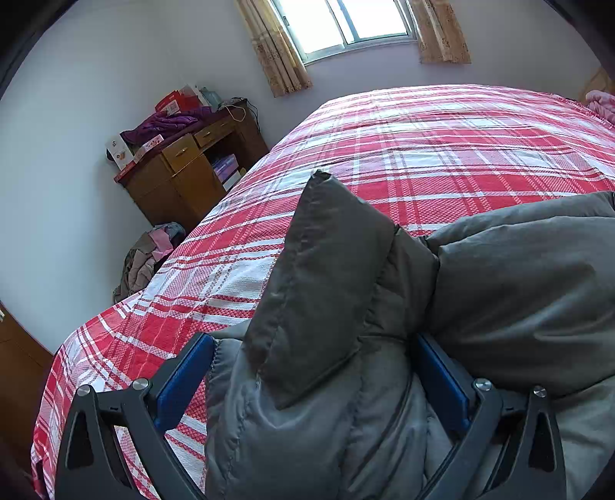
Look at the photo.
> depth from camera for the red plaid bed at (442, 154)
Around 22 centimetres
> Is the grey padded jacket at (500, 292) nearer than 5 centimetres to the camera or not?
Nope
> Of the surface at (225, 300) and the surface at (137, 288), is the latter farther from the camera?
Yep
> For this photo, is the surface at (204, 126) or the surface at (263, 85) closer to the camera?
The surface at (204, 126)
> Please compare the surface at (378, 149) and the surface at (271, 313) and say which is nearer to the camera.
The surface at (271, 313)
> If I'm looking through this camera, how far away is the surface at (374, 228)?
Around 8 centimetres
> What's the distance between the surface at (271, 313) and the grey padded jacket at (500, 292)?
Around 9 centimetres
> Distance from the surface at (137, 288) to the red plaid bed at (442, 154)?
Around 155 centimetres
